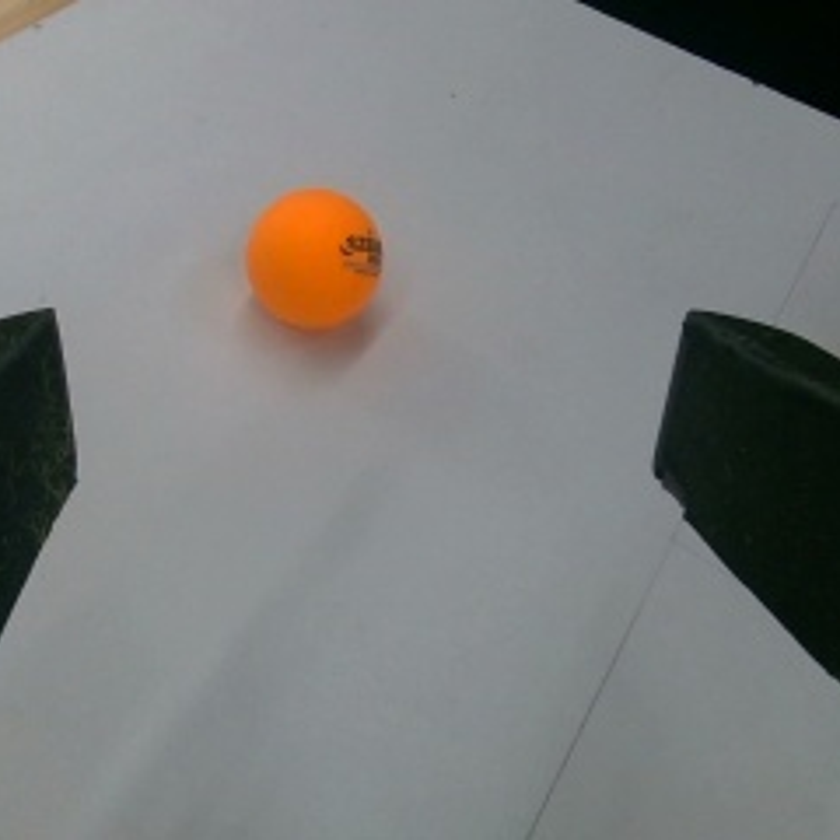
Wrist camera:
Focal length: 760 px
Question: Test: the ball @ x=316, y=260 width greater than 3 inches? Answer in JSON.
Answer: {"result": false}

Question: What's the range from the camera to the ball @ x=316, y=260? (in inches) No need to be exact. Answer in JSON.
Answer: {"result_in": 8}

